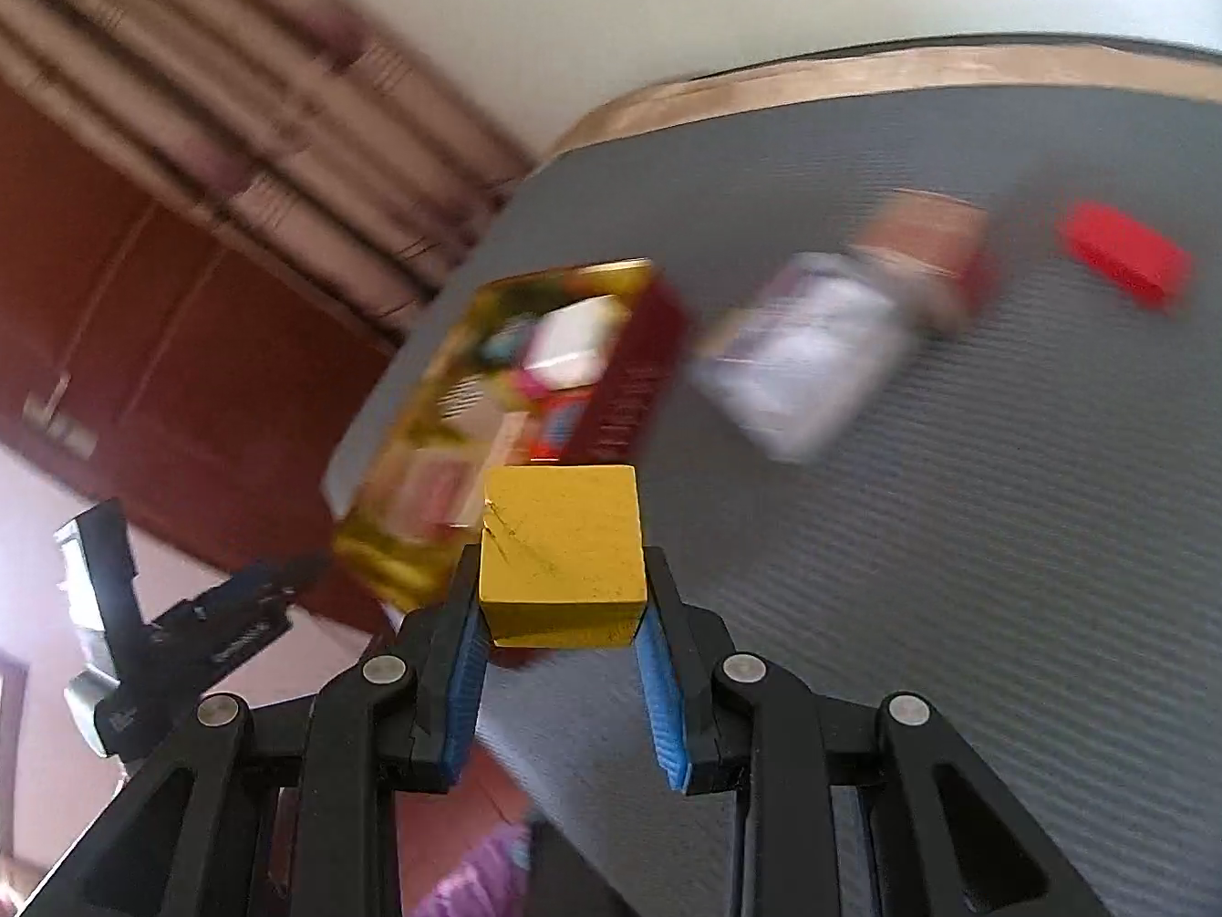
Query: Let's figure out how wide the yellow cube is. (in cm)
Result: roughly 3.0 cm
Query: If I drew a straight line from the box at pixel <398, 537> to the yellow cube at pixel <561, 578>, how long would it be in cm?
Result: roughly 28.6 cm
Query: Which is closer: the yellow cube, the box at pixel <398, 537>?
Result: the yellow cube
